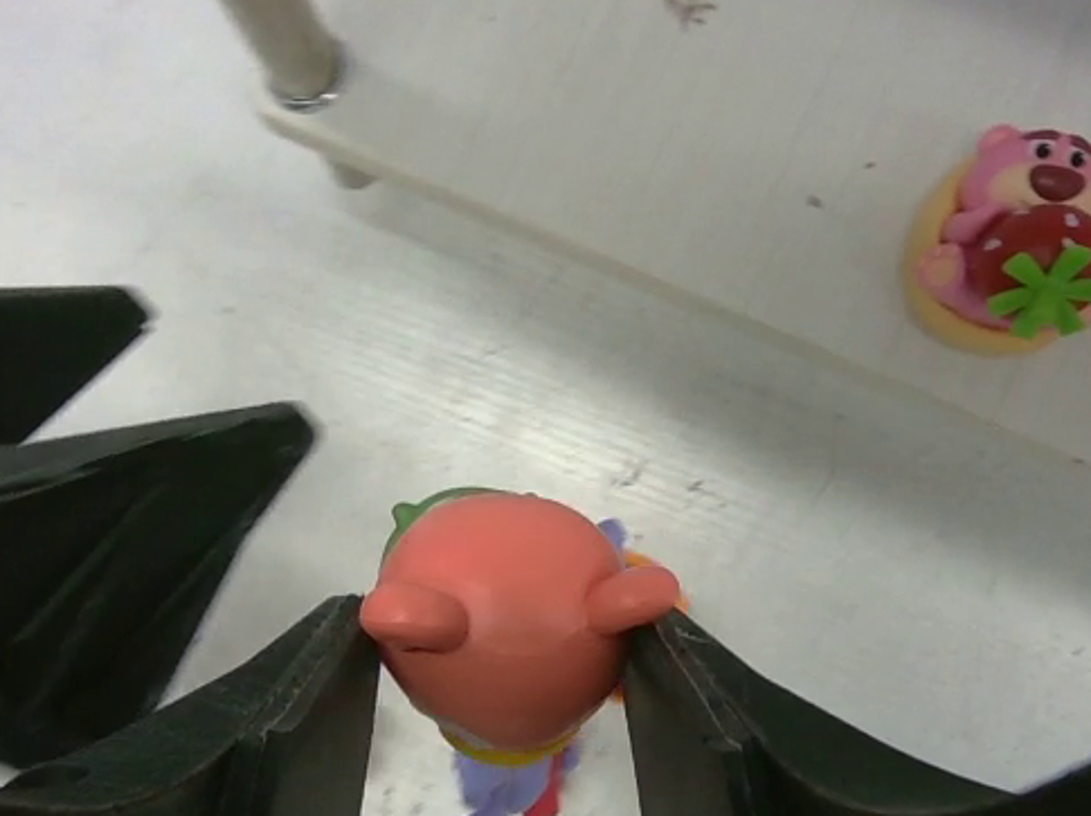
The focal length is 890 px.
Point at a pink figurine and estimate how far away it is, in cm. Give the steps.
Pixel: (500, 608)
Edges: (364, 602), (578, 727)
Size in pixels = √((578 - 364)² + (727 - 602)²) = 248 px
True size ≈ 3.7 cm
Distance from the camera = focal length × true size / size in pixels = 890 × 3.7 / 248 = 13.3 cm
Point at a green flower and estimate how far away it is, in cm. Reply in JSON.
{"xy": [1044, 295], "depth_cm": 21.1}
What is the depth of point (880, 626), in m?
0.316
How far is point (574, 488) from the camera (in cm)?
33.7
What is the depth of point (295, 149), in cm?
37.1
